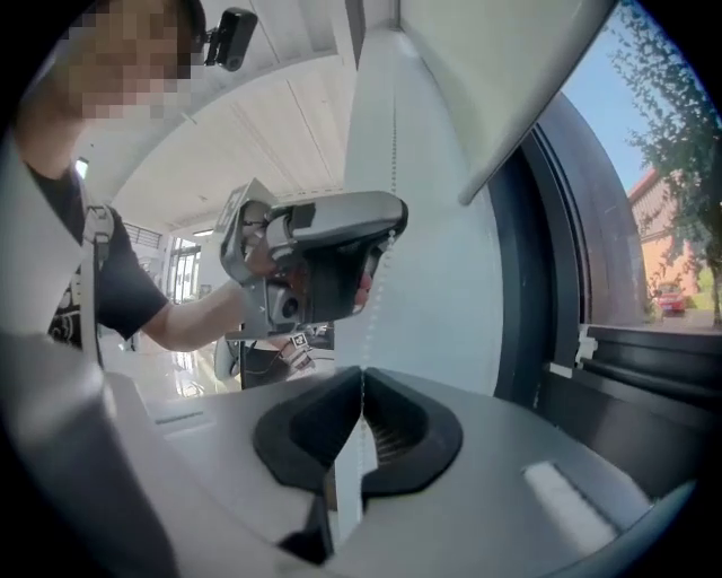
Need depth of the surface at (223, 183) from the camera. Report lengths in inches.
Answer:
About 79.9 inches from the camera.
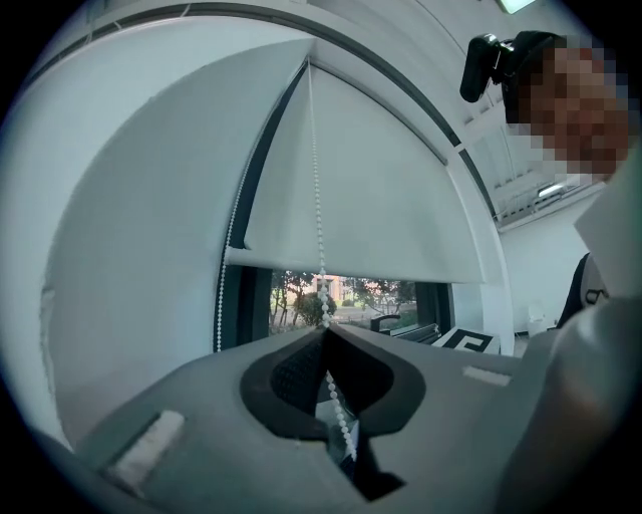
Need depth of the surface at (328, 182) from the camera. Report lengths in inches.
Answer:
About 11.1 inches from the camera.
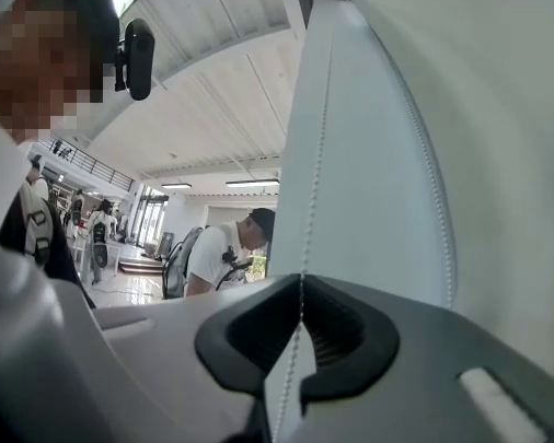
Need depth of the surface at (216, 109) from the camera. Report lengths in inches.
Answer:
About 72.4 inches from the camera.
